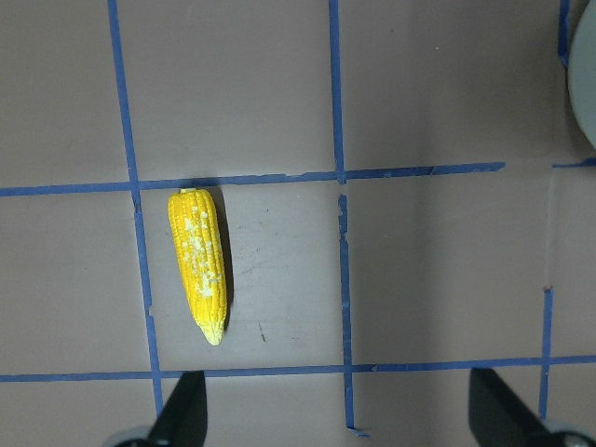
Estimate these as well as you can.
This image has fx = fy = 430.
**Question:** Camera distance of the spot at (274, 263)?
[1] 51 cm [2] 17 cm [3] 35 cm [4] 24 cm
**Answer:** 1

**Question:** Is the spot at (550, 167) in excess of 80 cm from the lens?
[1] Yes [2] No
**Answer:** 2

**Question:** What's the z-distance of the spot at (207, 36) from the camera?
[1] 30 cm [2] 46 cm
**Answer:** 2

**Question:** In this picture, how far from the camera is the spot at (45, 272)?
[1] 125 cm [2] 52 cm [3] 81 cm [4] 195 cm
**Answer:** 2

